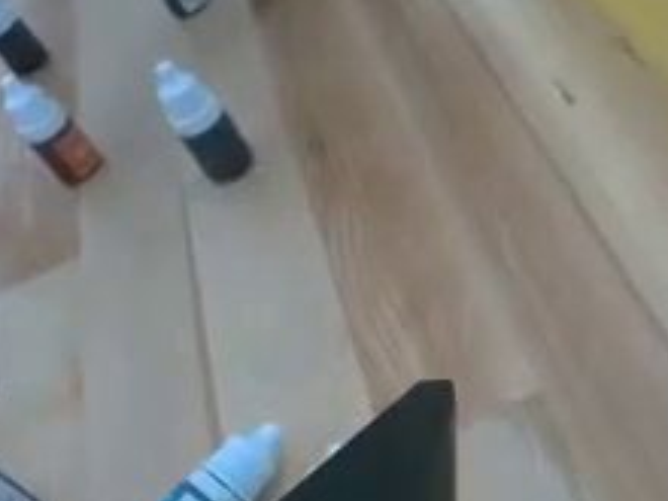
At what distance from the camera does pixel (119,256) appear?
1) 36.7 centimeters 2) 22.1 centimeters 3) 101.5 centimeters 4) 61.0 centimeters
1)
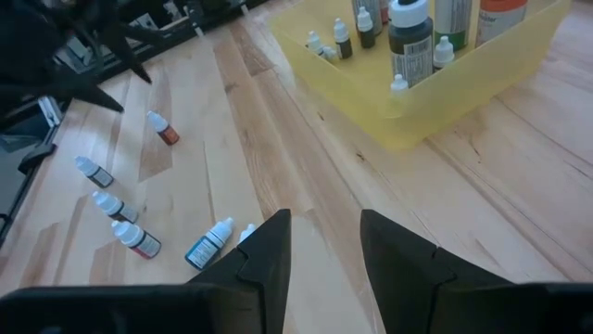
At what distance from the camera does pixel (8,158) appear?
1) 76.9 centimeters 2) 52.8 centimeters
2)
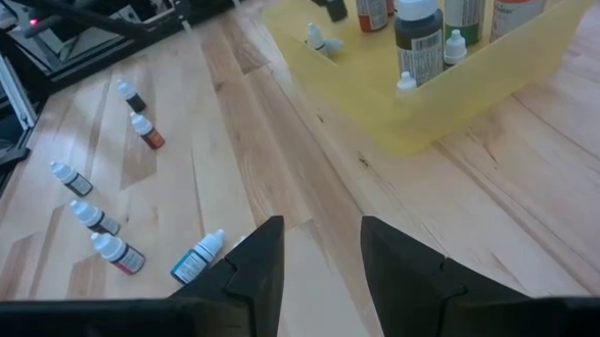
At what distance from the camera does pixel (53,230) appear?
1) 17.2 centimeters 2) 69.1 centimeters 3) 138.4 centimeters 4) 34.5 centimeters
4)
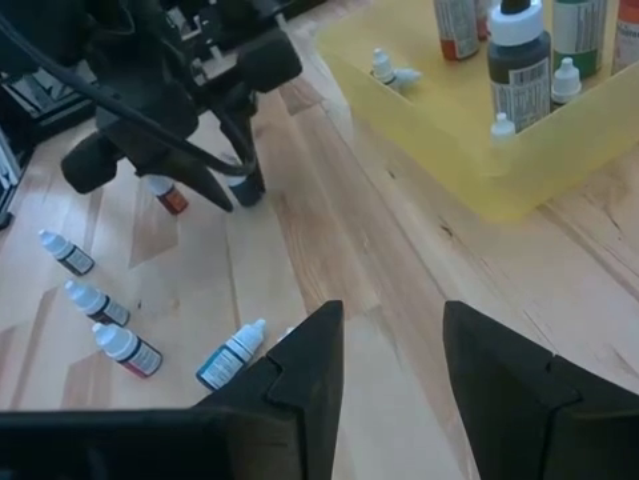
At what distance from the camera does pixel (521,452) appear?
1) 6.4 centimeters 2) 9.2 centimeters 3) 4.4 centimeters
1)
